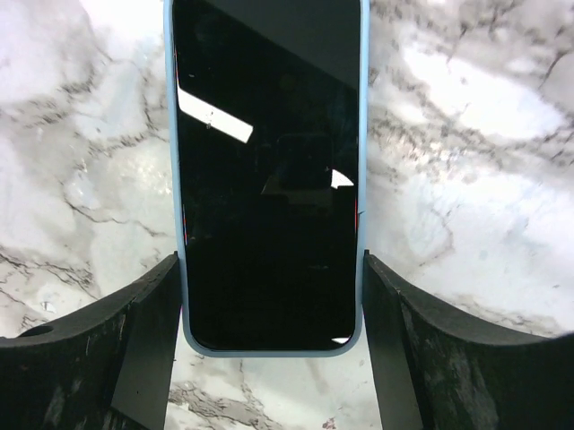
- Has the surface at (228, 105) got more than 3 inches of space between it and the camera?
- yes
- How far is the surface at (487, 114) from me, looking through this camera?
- 6.1 inches
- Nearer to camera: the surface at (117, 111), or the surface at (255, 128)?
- the surface at (255, 128)
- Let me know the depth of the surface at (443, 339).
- 2.7 inches
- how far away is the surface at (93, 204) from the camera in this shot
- 7.1 inches
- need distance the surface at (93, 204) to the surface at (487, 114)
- 7.6 inches
